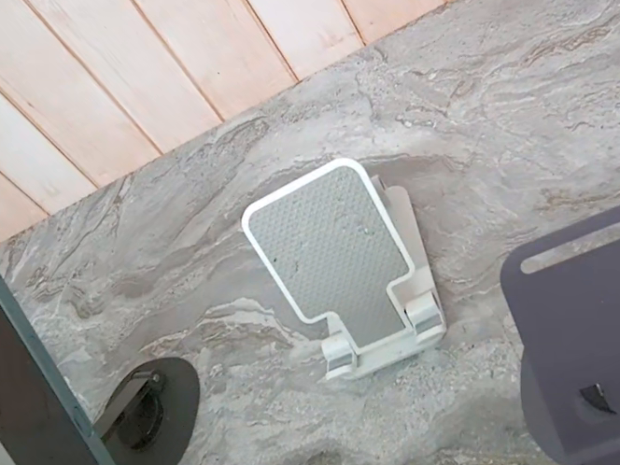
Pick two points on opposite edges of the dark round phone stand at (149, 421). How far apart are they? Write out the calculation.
Actual size ≈ 5.4 cm
Edge pixels: (109, 399), (188, 443)
Apparent size = √((188 - 109)² + (443 - 399)²) = 90 px
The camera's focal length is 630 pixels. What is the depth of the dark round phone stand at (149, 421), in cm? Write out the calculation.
Depth = focal length · actual size / apparent size = 630 · 5.4 / 90 = 37.8 cm
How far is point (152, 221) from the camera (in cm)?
51.7
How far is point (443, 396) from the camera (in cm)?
31.2
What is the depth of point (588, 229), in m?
0.207
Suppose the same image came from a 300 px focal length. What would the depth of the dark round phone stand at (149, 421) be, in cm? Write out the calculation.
Depth = focal length · actual size / apparent size = 300 · 5.4 / 90 = 18.0 cm
